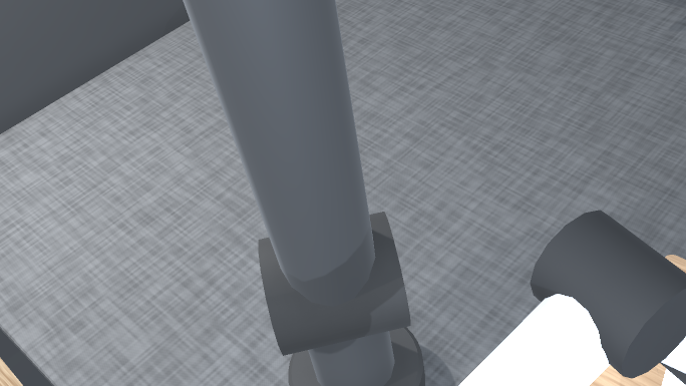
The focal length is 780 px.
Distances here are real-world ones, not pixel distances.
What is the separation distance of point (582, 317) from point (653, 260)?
1.84 inches

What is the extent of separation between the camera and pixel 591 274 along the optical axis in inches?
15.63

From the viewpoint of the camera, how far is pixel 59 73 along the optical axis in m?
1.175

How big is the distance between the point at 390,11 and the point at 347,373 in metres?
0.710

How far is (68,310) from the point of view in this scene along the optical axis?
2.934 feet

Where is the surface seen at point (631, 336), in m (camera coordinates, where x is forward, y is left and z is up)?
(0.377, -0.141, -0.070)

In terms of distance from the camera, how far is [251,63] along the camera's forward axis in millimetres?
394

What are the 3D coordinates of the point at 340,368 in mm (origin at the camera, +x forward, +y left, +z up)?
(684, 2, -153)

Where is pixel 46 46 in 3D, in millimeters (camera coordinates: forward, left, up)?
(1142, 423, 210)

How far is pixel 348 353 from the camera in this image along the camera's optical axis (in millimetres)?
667

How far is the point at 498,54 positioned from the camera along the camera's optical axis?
3.664ft

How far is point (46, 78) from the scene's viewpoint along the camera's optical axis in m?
1.164

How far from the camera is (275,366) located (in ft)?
2.624

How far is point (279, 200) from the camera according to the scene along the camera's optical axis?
1.624 feet
